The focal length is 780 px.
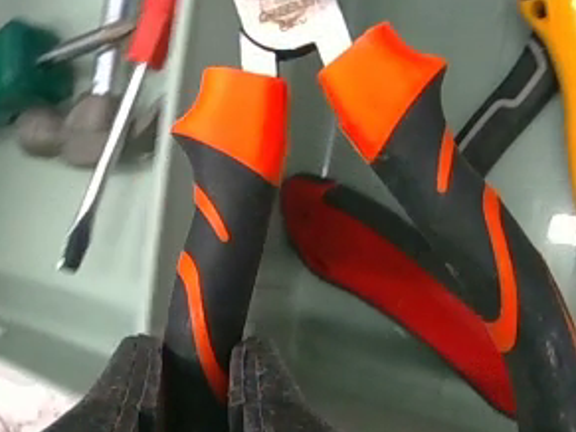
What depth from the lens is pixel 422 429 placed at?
28.9cm

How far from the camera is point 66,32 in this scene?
262mm

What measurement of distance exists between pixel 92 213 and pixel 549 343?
13.4cm

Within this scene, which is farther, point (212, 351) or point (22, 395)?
point (22, 395)

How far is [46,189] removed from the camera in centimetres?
26.0

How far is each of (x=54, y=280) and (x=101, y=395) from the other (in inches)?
5.97

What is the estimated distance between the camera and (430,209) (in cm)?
13.2

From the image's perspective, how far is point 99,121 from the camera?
9.00 inches

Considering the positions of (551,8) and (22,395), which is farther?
(22,395)

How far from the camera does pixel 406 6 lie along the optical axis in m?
0.338

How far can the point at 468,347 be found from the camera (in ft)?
0.911

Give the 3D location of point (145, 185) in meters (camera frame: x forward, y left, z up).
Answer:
(0.233, 0.043, 0.009)

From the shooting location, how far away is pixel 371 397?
0.314 meters

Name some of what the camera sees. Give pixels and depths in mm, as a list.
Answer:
- orange-and-black long-nose pliers (272, 74): 135 mm

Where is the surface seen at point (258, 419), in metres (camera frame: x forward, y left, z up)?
(0.099, 0.004, -0.026)

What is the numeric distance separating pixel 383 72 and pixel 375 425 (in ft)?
0.615

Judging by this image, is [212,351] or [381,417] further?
[381,417]
